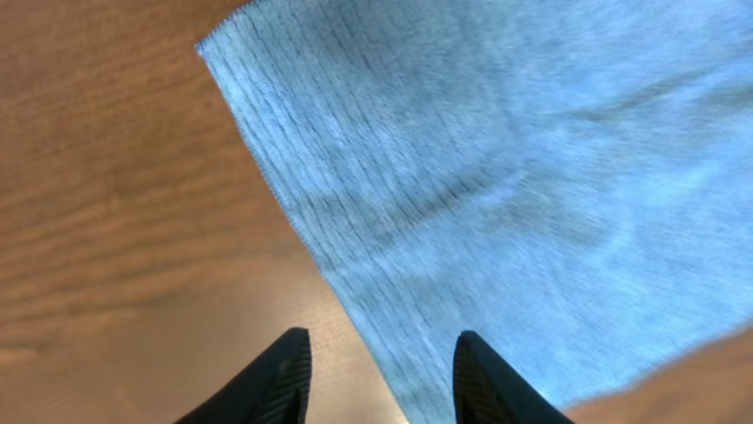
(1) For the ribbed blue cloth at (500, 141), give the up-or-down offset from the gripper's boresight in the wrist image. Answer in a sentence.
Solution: The up/down move of the end effector in its own frame that lines it up with the ribbed blue cloth at (500, 141) is 0.011 meters up.
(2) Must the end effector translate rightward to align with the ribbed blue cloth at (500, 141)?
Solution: yes
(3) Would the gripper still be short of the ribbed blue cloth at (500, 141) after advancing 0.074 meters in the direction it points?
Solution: yes
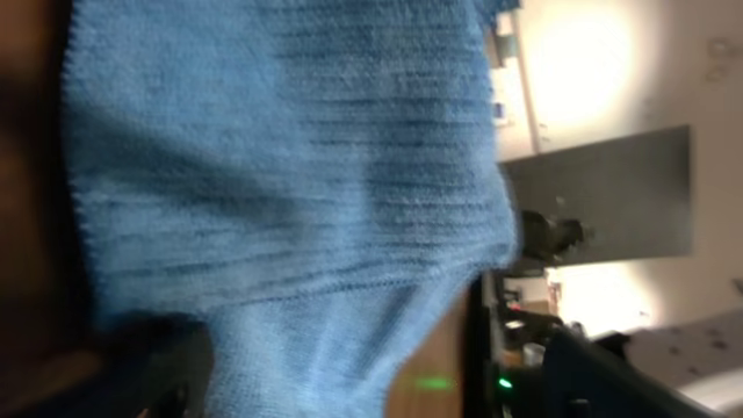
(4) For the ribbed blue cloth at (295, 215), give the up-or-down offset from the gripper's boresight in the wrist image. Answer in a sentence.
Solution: The up/down move of the end effector in its own frame that lines it up with the ribbed blue cloth at (295, 215) is 0.020 meters up.
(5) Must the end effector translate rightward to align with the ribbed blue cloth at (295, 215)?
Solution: no
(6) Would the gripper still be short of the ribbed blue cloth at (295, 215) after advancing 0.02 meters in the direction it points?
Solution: yes
